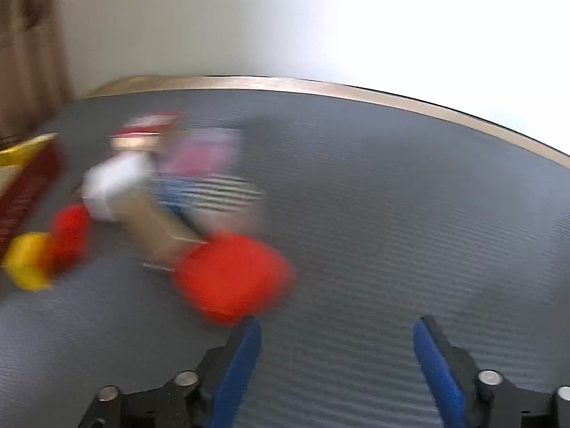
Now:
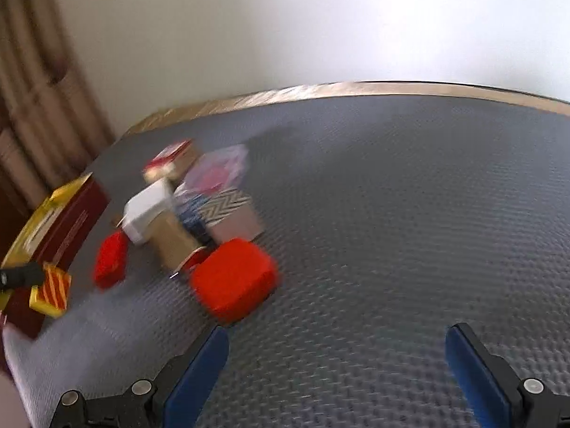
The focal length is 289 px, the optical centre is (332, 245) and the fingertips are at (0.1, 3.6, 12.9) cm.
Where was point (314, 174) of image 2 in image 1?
[311, 174]
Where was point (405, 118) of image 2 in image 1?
[395, 131]
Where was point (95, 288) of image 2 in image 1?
[50, 268]
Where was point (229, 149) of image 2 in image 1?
[212, 131]
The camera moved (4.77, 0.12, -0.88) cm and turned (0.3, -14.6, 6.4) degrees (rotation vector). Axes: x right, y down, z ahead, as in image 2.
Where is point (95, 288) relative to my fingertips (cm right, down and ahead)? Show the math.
In image 1: (50, 268)
Lens distortion: too large to triangulate
Depth by eye ≈ 20.6 cm
Right of the camera ≈ -22.9 cm
Down from the camera ≈ 4.2 cm
Offset = (right, down, depth) − fingertips = (-22.9, 4.2, 20.6) − (0.1, 3.6, 12.9) = (-23.0, 0.6, 7.7) cm
Between the fingers? no
